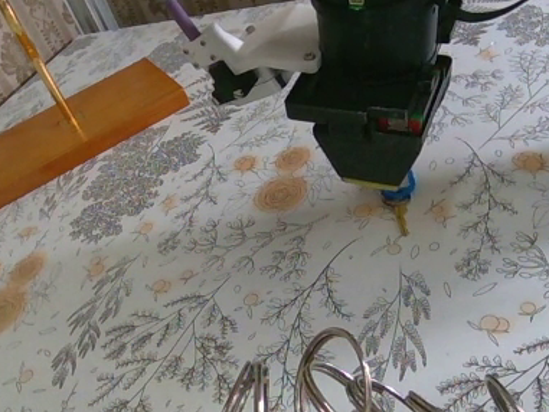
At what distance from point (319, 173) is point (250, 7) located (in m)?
0.37

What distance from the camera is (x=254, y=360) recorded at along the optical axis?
298 mm

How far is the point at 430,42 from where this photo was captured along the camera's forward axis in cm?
26.6

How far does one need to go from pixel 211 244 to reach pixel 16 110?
16.70 inches

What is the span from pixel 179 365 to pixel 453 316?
150 millimetres

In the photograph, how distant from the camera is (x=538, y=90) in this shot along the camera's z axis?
412 millimetres

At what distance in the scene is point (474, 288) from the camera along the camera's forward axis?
0.966ft

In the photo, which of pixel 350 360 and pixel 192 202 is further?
pixel 192 202

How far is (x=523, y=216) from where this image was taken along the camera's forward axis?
32.4 centimetres

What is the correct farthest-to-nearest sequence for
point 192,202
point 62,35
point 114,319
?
point 62,35
point 192,202
point 114,319

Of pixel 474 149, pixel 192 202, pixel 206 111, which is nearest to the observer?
pixel 474 149

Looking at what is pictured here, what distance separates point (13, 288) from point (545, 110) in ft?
1.30

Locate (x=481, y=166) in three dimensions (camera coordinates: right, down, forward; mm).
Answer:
(132, -25, 366)

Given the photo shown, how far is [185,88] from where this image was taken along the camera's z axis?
1.915 feet

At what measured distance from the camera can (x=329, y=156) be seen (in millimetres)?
322

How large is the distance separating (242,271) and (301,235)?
0.147 feet

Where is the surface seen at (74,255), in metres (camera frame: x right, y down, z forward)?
(-0.152, 0.038, 0.416)

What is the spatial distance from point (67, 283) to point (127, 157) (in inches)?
5.92

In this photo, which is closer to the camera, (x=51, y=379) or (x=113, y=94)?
(x=51, y=379)

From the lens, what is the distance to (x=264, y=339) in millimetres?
307

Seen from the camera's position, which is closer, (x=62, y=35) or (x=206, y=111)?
(x=206, y=111)

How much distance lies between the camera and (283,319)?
314 mm

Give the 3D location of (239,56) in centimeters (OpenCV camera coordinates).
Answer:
(-1.9, -7.9, 30.6)
